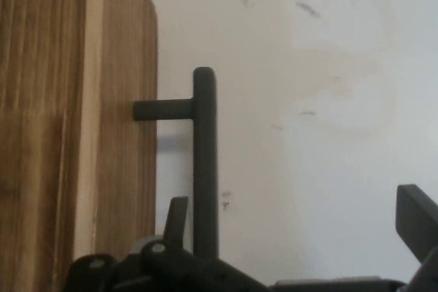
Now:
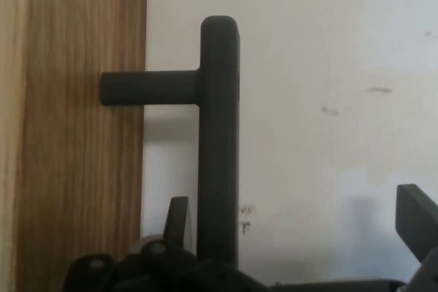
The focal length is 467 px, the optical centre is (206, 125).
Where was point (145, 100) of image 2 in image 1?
[160, 117]
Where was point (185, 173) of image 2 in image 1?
[183, 172]
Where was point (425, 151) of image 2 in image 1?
[337, 151]
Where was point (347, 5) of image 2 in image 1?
[287, 60]
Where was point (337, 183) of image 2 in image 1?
[283, 174]
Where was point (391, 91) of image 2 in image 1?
[315, 113]
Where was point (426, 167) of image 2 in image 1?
[339, 161]
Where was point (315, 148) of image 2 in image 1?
[269, 152]
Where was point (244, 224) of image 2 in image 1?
[224, 203]
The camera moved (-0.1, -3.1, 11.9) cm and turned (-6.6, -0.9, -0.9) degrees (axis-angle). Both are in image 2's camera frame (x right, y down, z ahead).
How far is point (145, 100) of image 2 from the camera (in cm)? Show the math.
Match in image 1: (160, 117)
Lens distortion: small
Corrected for the turn = (160, 117) rotated by (6.6, 0.9, 0.9) degrees = (168, 62)
Parallax in y = 62 - 100 = -38 px
Pixels from centre = 62 - 125 = -63 px
Depth = (focal length × move down - pixels from centre × move ahead) / parallax = (467 × (-3.1) - (-63) × 11.9) / (-38) = (-1447.7 - (-749.7)) / (-38) = -698 / (-38) = 18.4 cm
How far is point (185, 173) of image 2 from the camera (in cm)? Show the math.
Match in image 1: (183, 172)
Lens distortion: small
Corrected for the turn = (183, 172) rotated by (6.6, 0.9, 0.9) degrees = (190, 118)
Parallax in y = 118 - 173 = -55 px
Pixels from centre = 118 - 125 = -7 px
Depth = (focal length × move down - pixels from centre × move ahead) / parallax = (467 × (-3.1) - (-7) × 11.9) / (-55) = (-1447.7 - (-83.3)) / (-55) = -1364.4 / (-55) = 24.8 cm
